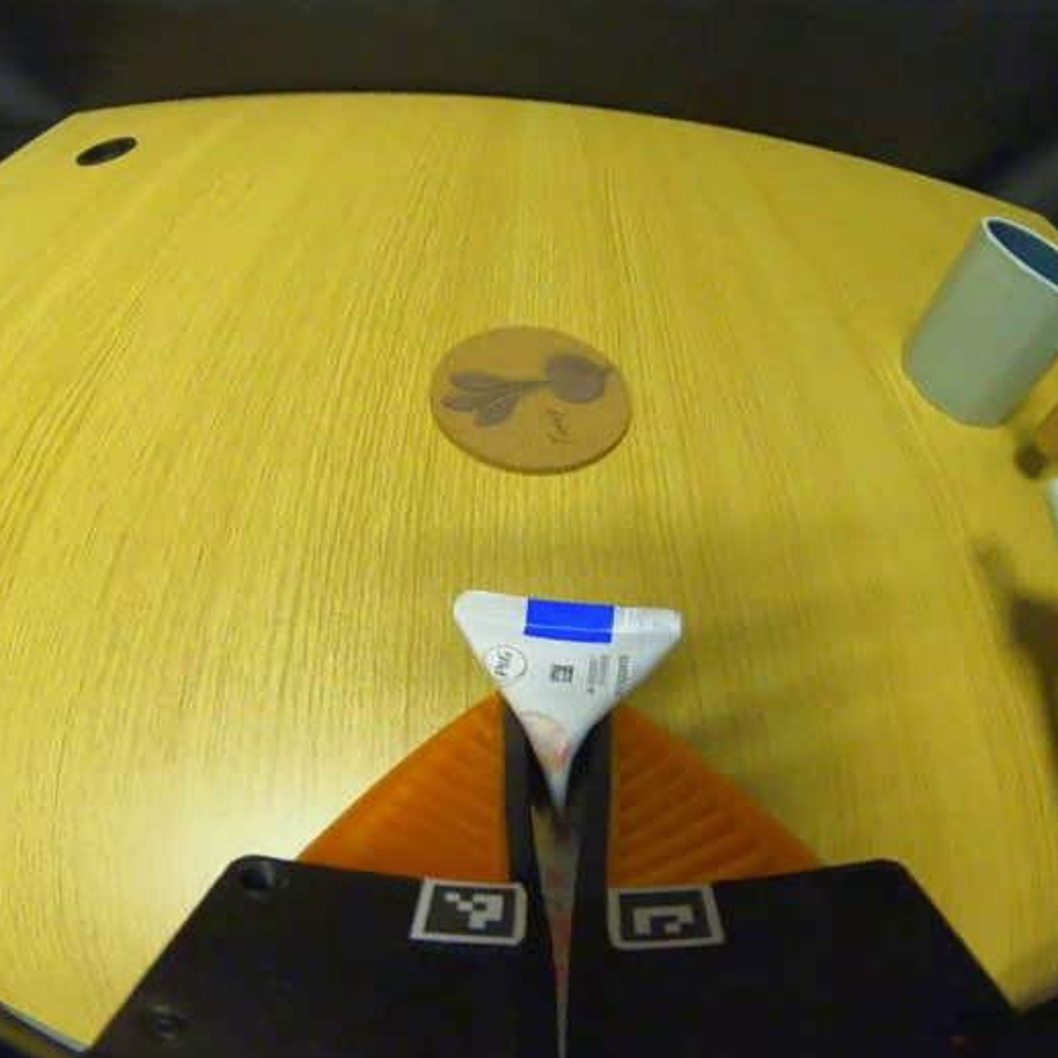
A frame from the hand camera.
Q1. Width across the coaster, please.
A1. roughly 8.1 cm

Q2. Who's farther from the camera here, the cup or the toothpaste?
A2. the cup

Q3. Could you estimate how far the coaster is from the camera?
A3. roughly 26.3 cm

